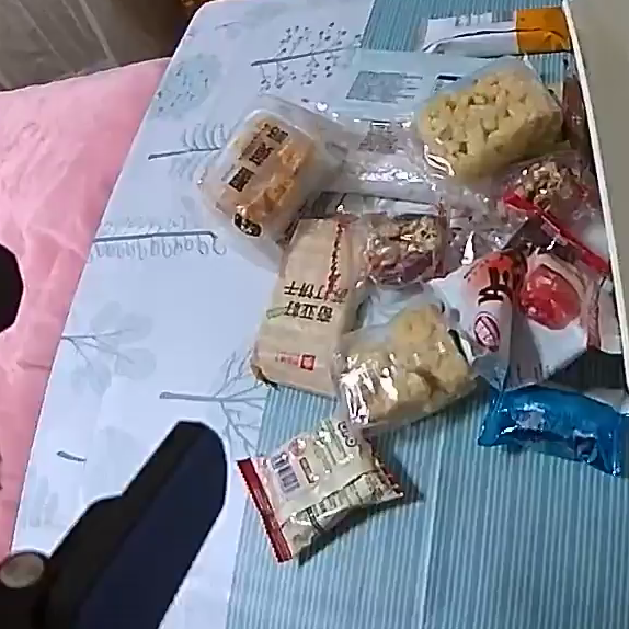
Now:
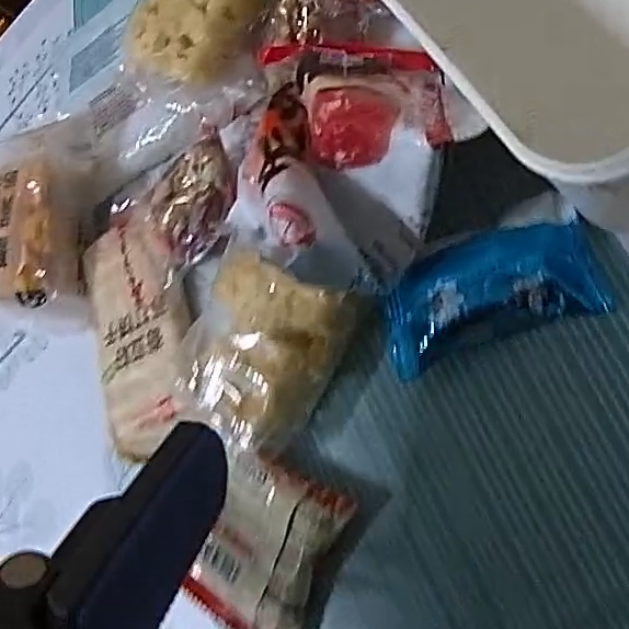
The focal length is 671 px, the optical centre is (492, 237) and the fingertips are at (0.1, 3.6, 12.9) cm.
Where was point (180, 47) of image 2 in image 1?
[457, 148]
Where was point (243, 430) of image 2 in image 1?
[364, 412]
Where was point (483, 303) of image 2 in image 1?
[552, 431]
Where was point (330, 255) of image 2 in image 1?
[494, 360]
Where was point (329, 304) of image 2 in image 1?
[465, 375]
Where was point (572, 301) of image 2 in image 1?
[598, 458]
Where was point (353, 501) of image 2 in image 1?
[401, 490]
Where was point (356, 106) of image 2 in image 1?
[558, 291]
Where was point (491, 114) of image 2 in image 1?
[626, 345]
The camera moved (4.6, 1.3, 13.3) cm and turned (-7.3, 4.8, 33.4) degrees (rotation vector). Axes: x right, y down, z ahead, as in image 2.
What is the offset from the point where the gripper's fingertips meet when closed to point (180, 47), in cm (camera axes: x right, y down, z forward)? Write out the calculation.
In image 1: (457, 148)
Lens distortion: too large to triangulate
Depth by eye ≈ 27.6 cm
Right of the camera ≈ -14.4 cm
Down from the camera ≈ -8.7 cm
From the fingertips = (right, down, depth) − fingertips = (-14.4, -8.7, 27.6) − (0.1, 3.6, 12.9) = (-14.5, -12.3, 14.7) cm
Is that point where the fingertips would close? no
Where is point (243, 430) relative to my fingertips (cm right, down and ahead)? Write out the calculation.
In image 1: (364, 412)
Lens distortion: too large to triangulate
Depth by eye ≈ 23.7 cm
Right of the camera ≈ -9.5 cm
Down from the camera ≈ 7.4 cm
From the fingertips = (right, down, depth) − fingertips = (-9.5, 7.4, 23.7) − (0.1, 3.6, 12.9) = (-9.6, 3.8, 10.8) cm
Is that point where the fingertips would close? no
